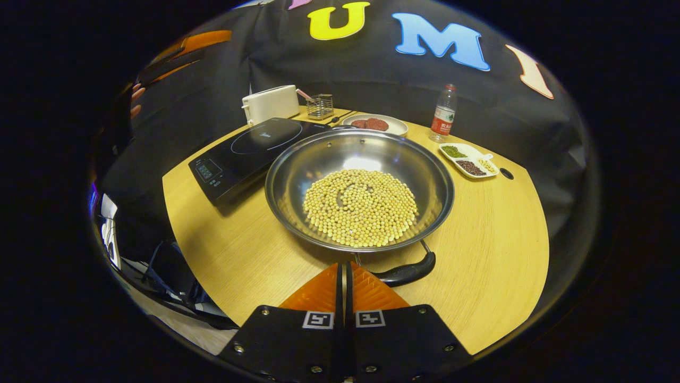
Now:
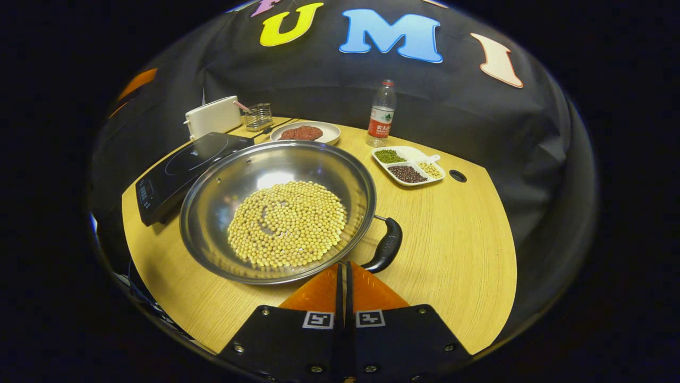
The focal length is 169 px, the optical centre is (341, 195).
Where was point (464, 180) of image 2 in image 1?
[512, 177]
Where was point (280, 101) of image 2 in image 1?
[338, 93]
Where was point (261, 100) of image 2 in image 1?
[320, 91]
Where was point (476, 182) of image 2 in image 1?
[520, 180]
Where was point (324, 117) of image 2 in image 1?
[384, 112]
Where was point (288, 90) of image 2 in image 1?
[347, 83]
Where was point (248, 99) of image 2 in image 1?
[306, 89]
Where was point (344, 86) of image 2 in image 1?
[404, 83]
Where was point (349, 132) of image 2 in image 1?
[411, 127]
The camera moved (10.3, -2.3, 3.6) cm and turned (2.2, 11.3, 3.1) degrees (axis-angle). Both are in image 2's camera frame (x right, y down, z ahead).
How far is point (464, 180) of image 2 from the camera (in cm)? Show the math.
Match in image 1: (512, 177)
Lens distortion: too large to triangulate
Depth ≈ 36.9 cm
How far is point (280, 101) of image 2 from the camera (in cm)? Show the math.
Match in image 1: (338, 93)
Lens distortion: too large to triangulate
Depth ≈ 60.8 cm
